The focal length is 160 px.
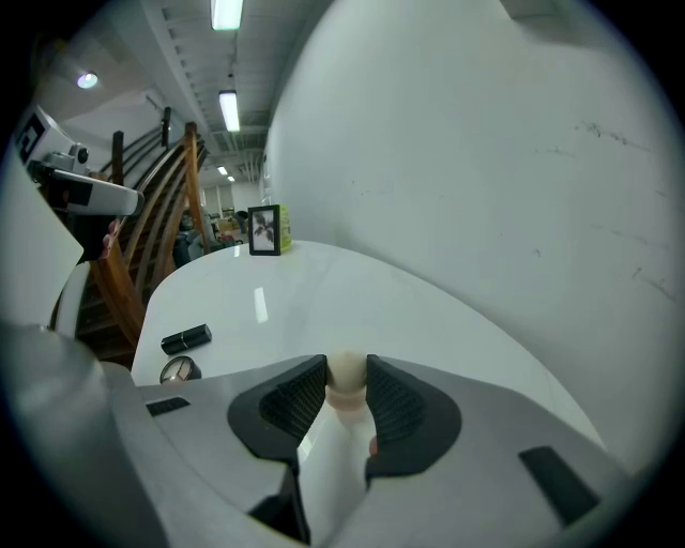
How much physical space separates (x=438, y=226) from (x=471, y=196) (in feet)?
0.28

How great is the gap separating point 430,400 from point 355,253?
0.47 metres

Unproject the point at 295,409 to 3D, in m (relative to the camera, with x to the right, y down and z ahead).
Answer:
(-0.027, 0.069, 0.069)

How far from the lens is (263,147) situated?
3151 mm

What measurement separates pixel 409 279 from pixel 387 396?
0.30 m

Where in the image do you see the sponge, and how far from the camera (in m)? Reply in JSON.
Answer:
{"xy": [346, 373], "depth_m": 0.101}

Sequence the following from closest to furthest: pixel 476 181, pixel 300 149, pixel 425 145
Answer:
1. pixel 476 181
2. pixel 425 145
3. pixel 300 149

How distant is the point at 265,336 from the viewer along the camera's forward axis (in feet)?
0.67

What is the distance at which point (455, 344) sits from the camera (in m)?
0.19

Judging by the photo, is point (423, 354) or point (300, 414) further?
point (423, 354)

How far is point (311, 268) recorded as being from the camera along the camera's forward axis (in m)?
0.40

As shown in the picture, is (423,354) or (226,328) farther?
(226,328)

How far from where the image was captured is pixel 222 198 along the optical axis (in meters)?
3.67

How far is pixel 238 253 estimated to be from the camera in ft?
1.74

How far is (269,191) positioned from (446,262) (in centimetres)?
55.6

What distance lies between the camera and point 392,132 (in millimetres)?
317

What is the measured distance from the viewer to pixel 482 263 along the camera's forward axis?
0.763ft

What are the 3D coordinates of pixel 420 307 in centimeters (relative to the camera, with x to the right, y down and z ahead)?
(12.4, 5.3, 26.1)
